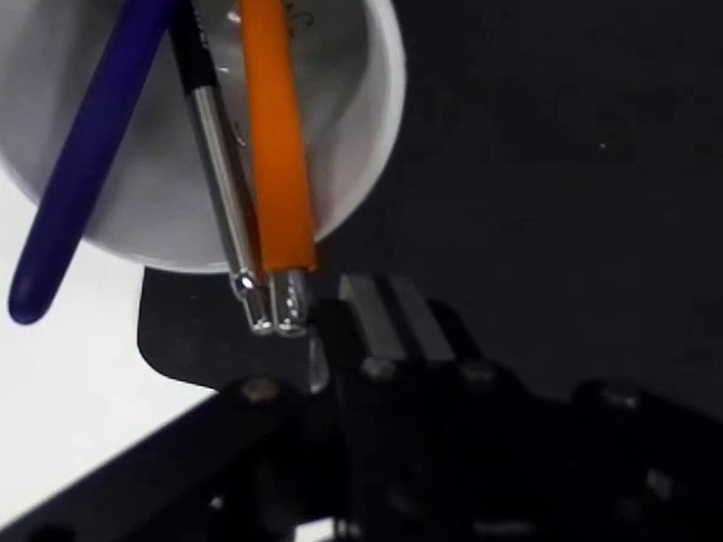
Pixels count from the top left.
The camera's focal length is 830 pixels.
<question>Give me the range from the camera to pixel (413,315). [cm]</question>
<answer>14.6</answer>
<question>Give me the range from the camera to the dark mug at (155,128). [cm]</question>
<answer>19.4</answer>
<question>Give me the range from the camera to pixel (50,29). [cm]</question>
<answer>17.8</answer>
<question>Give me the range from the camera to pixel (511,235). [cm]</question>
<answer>28.8</answer>
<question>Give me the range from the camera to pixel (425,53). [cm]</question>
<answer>25.2</answer>
